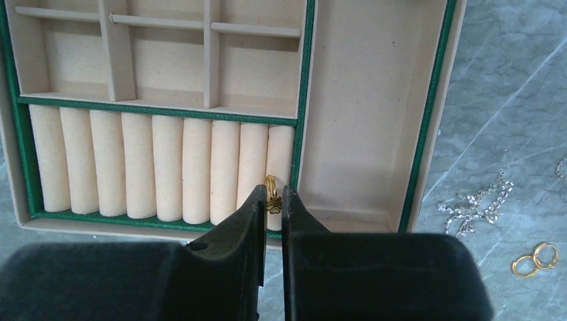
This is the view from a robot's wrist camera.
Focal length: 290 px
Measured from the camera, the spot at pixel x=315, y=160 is 17.4 cm away.
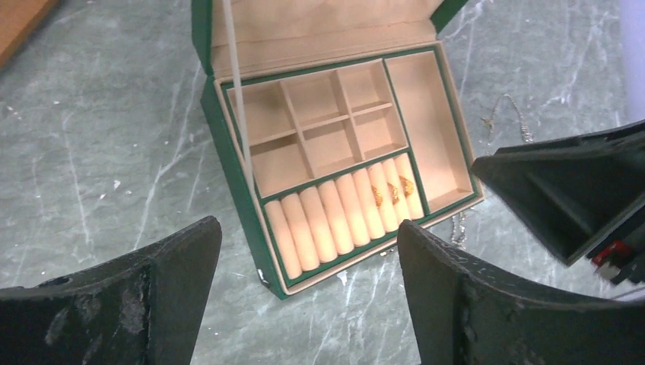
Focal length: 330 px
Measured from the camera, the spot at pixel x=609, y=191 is 16.3 cm away.
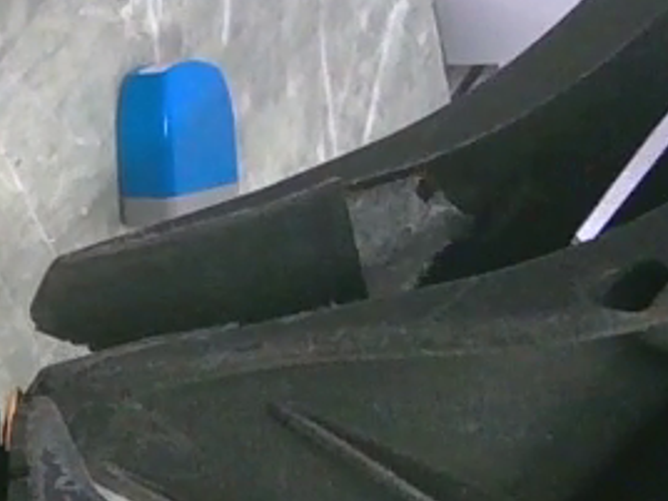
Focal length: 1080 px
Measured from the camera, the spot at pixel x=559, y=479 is 15.6 cm away.
